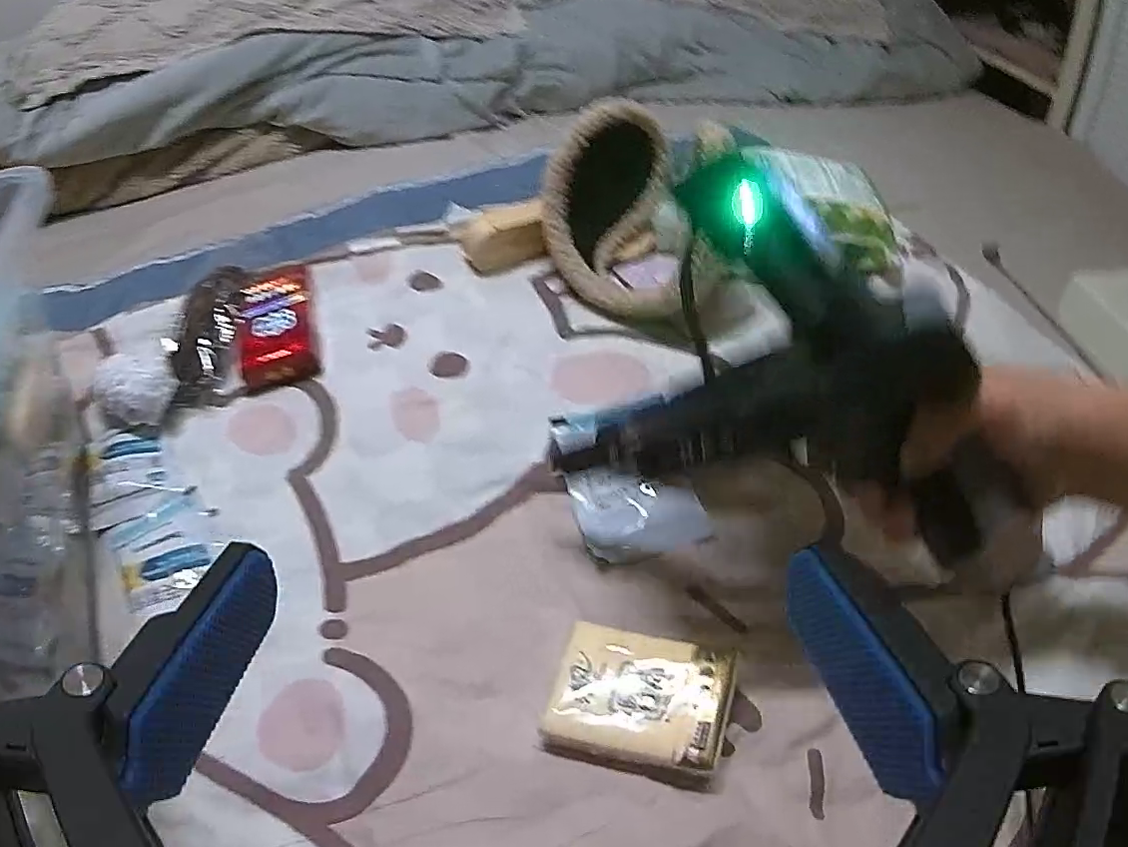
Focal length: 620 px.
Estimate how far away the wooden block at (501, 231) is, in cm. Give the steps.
Physical span ≈ 4.9 cm
Edge pixels: (494, 207), (511, 267)
Span in pixels = √((511 − 494)² + (267 − 207)²) = 62 px
Depth = focal length × physical span / span in pixels = 620 × 4.9 / 62 = 49.0 cm
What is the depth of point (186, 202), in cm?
60.6
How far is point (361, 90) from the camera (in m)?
0.653
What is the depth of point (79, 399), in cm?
37.1
